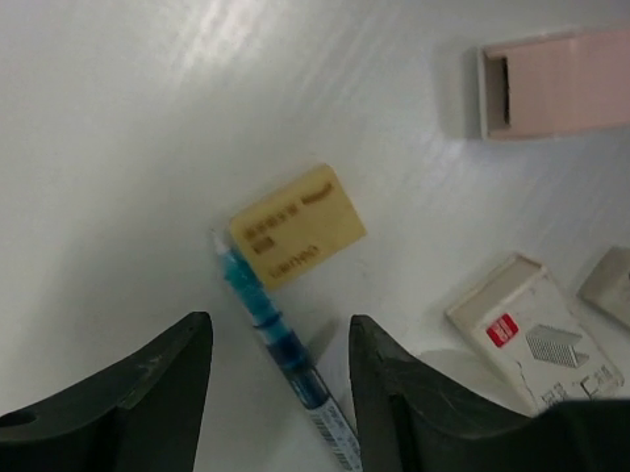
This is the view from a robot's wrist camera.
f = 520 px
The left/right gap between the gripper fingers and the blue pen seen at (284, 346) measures 0.2 cm right.
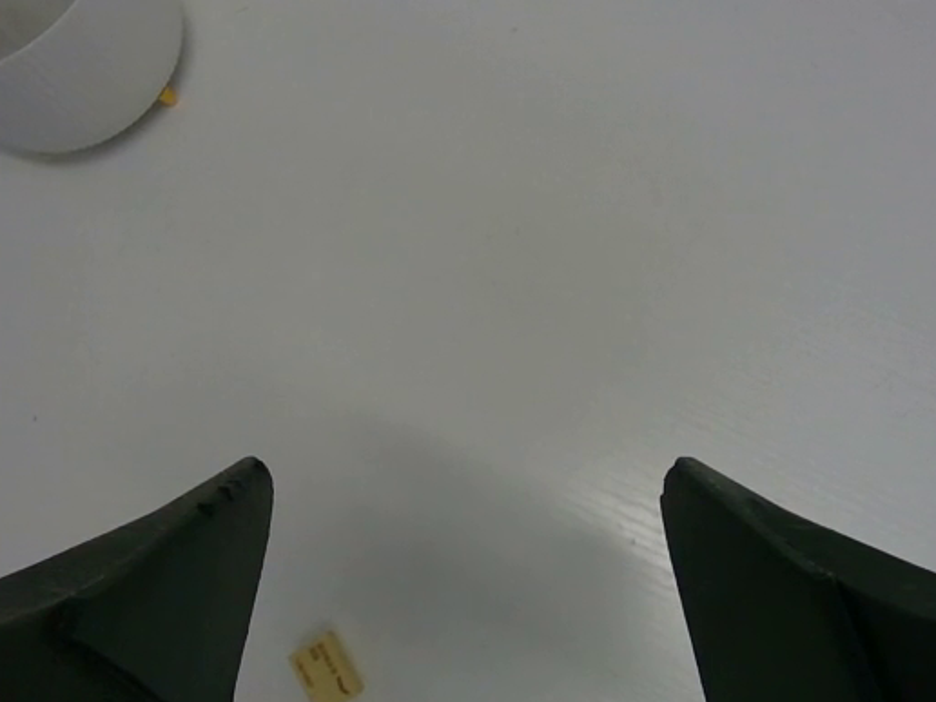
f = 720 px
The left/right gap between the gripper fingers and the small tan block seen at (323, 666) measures 6.8 cm left.
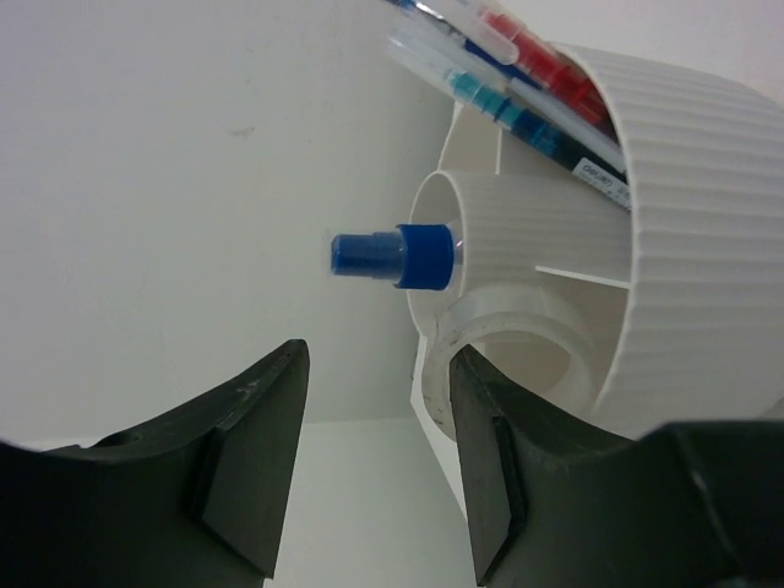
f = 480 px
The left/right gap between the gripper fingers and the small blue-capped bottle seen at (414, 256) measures 1.2 cm right.
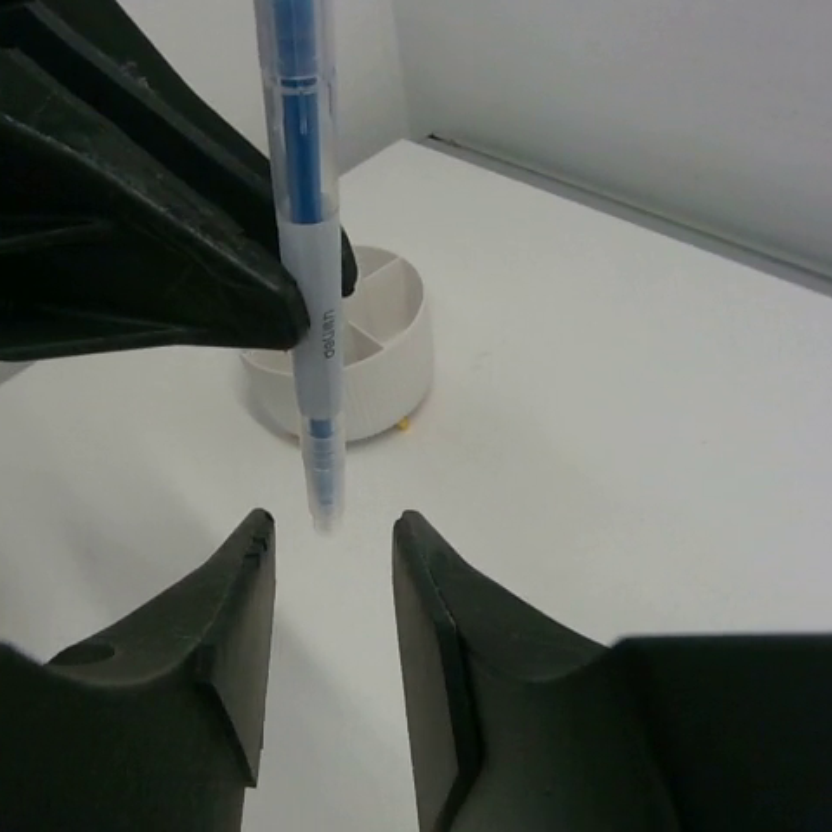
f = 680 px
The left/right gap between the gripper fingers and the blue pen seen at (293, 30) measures 0.4 cm left.
